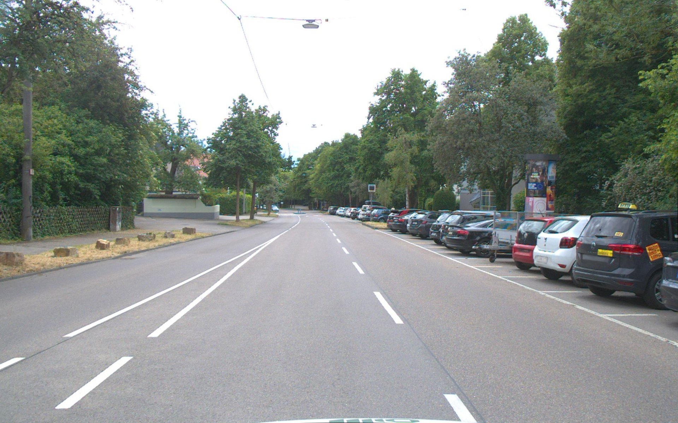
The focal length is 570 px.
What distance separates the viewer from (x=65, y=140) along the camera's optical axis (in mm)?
22260

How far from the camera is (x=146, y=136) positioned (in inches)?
1109

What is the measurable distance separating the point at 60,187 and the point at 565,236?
62.7 ft

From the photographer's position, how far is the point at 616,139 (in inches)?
1185

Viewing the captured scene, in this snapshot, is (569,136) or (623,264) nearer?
(623,264)

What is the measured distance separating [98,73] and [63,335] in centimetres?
2152

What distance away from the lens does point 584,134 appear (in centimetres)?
3263

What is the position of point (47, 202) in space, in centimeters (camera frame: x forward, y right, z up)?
(2251, -1174, 23)

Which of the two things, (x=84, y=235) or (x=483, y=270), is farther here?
(x=84, y=235)

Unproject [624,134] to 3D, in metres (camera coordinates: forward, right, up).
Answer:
(30.30, 14.88, 3.71)

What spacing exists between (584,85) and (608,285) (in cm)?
2440

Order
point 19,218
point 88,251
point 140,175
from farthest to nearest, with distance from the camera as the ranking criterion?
1. point 140,175
2. point 19,218
3. point 88,251

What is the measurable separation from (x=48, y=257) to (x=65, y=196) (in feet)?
28.2

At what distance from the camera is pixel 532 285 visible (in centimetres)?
1233

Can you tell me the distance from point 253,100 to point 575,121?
79.1 ft

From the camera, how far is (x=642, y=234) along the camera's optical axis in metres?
9.71

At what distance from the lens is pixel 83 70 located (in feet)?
44.0

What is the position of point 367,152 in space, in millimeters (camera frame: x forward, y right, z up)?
(55182, 2224, 5148)

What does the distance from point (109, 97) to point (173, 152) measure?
27.6 m

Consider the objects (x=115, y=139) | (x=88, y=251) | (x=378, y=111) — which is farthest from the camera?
(x=378, y=111)

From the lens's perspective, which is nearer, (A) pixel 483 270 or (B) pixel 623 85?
(A) pixel 483 270

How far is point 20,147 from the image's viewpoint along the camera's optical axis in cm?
1933

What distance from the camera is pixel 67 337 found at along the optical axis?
271 inches
